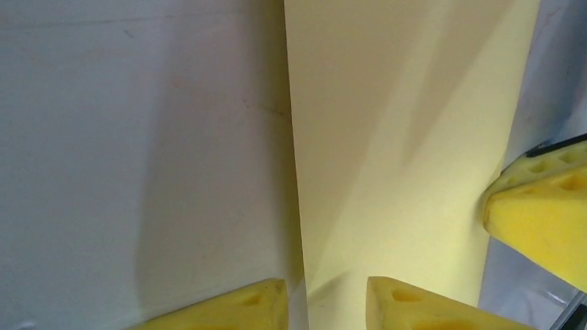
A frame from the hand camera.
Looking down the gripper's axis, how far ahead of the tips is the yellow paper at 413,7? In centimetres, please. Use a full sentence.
For the fingertips to be even with the yellow paper at 413,7, the arm must advance 2.5 centimetres.
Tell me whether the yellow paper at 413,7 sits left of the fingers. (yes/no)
no
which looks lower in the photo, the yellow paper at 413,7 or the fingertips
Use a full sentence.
In the photo, the fingertips appear lower than the yellow paper at 413,7.
